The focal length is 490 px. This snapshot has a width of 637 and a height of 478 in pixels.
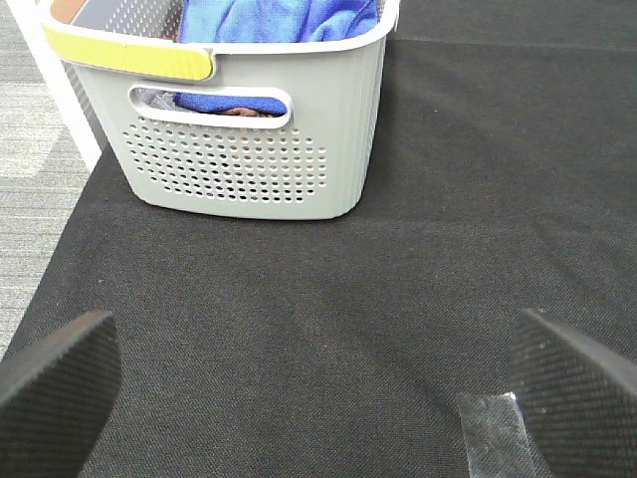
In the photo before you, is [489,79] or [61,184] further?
[61,184]

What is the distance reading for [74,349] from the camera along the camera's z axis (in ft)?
0.322

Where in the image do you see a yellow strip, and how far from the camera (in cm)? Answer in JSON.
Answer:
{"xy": [130, 52], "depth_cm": 32.7}

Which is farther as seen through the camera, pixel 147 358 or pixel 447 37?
pixel 447 37

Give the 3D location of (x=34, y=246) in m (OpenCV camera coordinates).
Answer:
(-0.746, 0.078, 1.311)

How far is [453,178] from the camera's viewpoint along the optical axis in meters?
0.500

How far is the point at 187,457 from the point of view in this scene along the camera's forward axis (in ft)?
1.093

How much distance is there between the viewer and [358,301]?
40.9cm

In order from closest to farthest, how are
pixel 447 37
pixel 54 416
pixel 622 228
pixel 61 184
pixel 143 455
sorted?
pixel 54 416, pixel 143 455, pixel 622 228, pixel 447 37, pixel 61 184

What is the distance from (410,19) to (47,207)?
116.0cm

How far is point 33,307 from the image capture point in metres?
0.411

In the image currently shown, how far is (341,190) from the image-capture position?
1.435ft

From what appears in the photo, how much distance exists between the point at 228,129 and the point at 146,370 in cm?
19.3

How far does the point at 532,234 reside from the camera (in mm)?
452

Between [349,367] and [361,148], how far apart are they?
178 mm

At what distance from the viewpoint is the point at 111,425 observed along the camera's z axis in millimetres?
348

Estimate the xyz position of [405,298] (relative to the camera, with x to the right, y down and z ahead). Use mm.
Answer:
(74, 68, 411)
